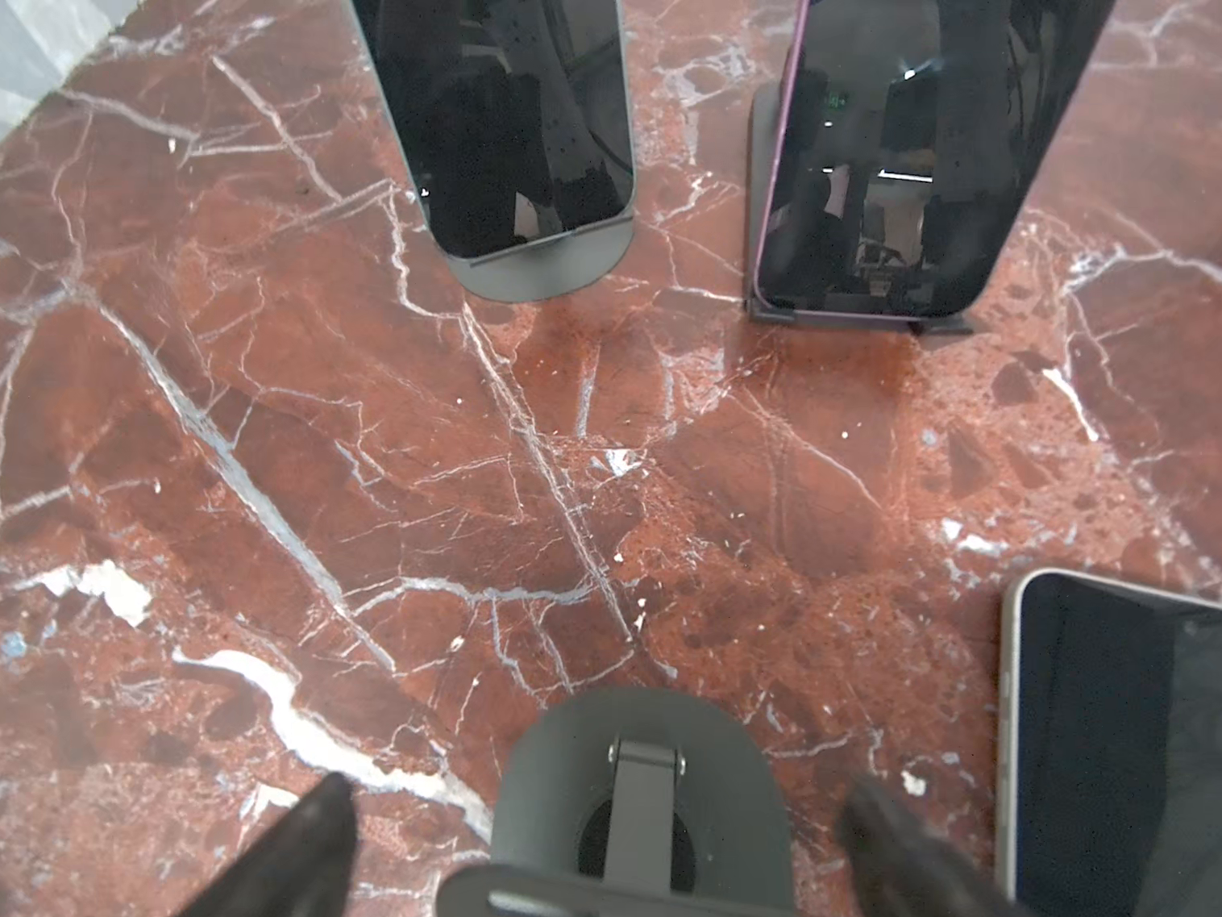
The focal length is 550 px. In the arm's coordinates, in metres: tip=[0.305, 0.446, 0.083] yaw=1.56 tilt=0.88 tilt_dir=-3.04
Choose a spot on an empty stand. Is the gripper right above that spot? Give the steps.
Empty stand: pixel (725, 779)
Spot straight below the gripper: (608, 783)
Gap right in the image ≈ 0.029 m
Gap up in the image ≈ -0.001 m
Image right, in the arm's axes = (cos(yaw), sin(yaw)) = (cos(1.56), sin(1.56)) = (0.011, 1.000)
Image up, in the arm's axes = (-sin(yaw), cos(yaw)) = (-1.000, 0.011)
Move = gap right × image right + gap up × image up = 0.029 × (0.011, 1.000) + (-0.001) × (-1.000, 0.011) = (0.001, 0.029) m
New position = tip + move = (0.305, 0.446) + (0.001, 0.029) = (0.306, 0.475) m
Distance to move = √(0.001² + 0.029²) = 0.029 m
Lined up (within 0.02 m)? 0.029 ≥ 0.02, so no
